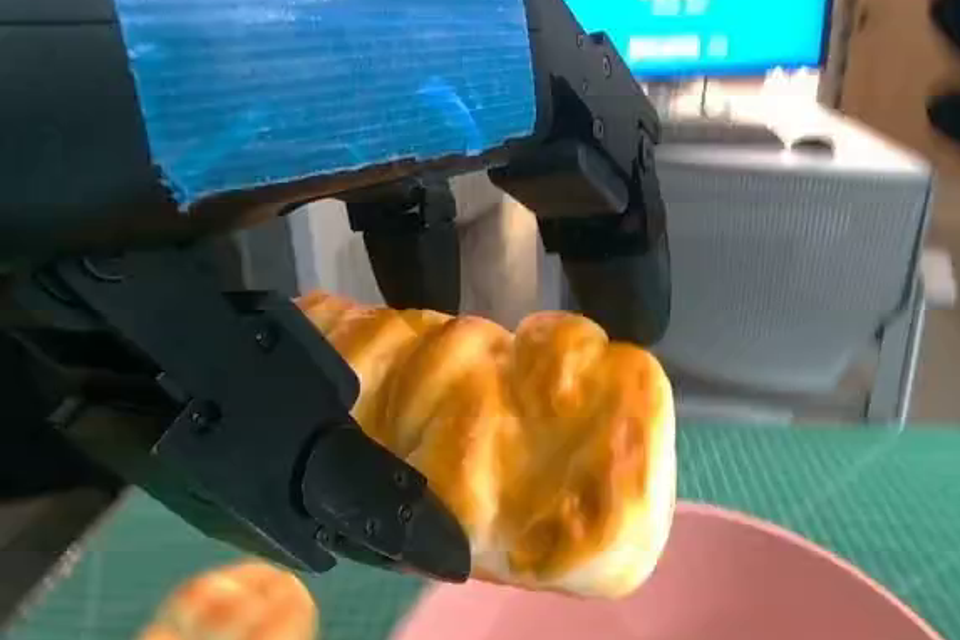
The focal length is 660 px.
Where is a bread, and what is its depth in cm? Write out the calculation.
Position in the image: (252, 609)
Edge pixels: (159, 609), (315, 609)
Span in the image = 315 - 159 = 156 px
Physical span ≈ 6.6 cm
Depth = focal length × physical span / span in the image = 660 × 6.6 / 156 = 27.9 cm
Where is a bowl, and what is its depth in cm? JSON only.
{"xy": [739, 587], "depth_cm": 27.2}
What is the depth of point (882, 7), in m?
3.36
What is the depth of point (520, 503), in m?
0.13
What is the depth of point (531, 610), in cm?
26.5
